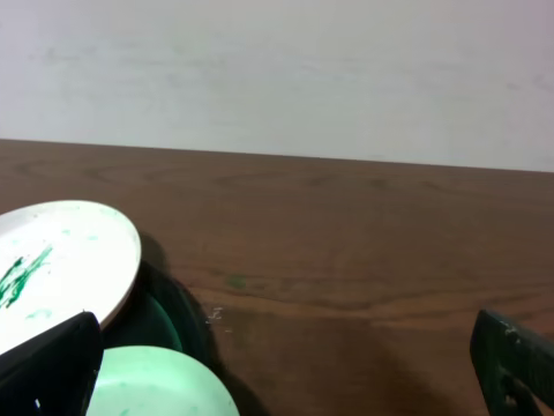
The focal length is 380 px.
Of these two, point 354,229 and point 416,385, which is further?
point 354,229

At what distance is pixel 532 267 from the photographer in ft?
1.262

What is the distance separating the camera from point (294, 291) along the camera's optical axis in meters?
0.346

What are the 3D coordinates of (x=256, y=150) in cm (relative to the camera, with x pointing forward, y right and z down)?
(61.3, -3.3, -9.3)

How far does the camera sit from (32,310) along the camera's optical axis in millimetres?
301

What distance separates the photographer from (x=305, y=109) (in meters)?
0.570

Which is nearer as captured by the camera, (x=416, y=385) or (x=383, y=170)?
(x=416, y=385)

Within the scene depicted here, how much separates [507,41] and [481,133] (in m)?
0.131

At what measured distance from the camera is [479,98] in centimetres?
54.1

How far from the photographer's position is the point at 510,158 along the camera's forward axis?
58.4cm

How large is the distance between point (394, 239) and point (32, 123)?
60.8 centimetres

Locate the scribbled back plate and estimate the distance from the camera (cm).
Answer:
(17,277), 32.5 cm

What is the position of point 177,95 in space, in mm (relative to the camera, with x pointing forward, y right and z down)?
(577, -154, -173)

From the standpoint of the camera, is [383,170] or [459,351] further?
[383,170]

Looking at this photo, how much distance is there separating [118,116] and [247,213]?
0.304 metres

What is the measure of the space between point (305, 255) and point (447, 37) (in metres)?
0.365

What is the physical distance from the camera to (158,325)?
1.005 ft

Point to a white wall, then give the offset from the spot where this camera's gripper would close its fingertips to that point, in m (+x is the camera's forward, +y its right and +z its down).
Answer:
[283,69], offset (0.449, 0.009, -0.235)

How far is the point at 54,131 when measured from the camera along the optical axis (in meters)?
0.631
